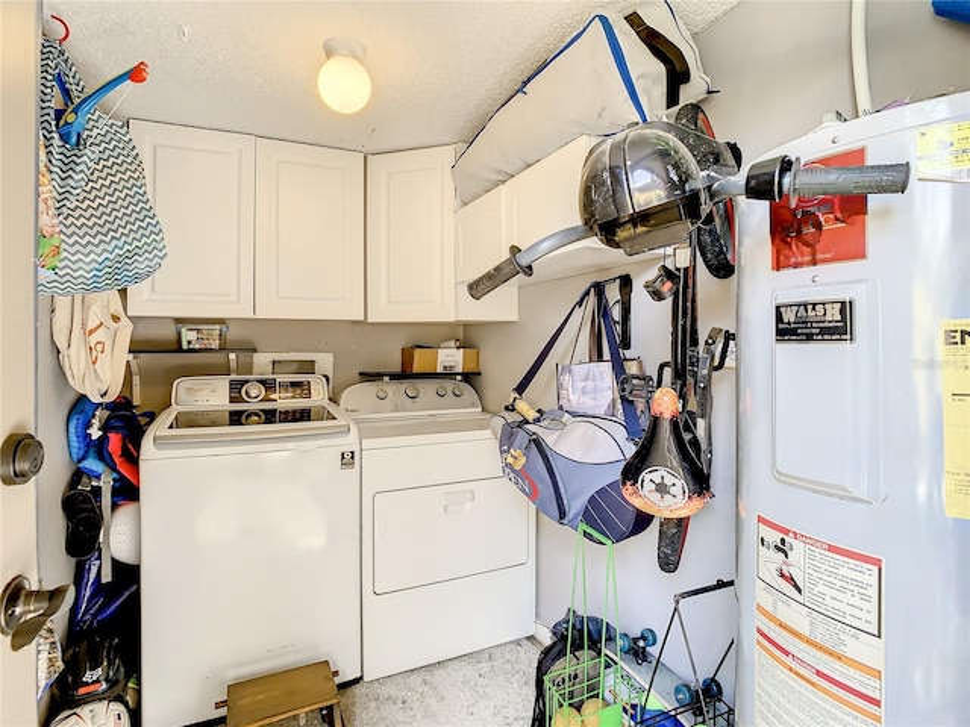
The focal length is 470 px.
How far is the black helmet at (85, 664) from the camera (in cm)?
151.6
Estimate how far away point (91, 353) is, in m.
1.523
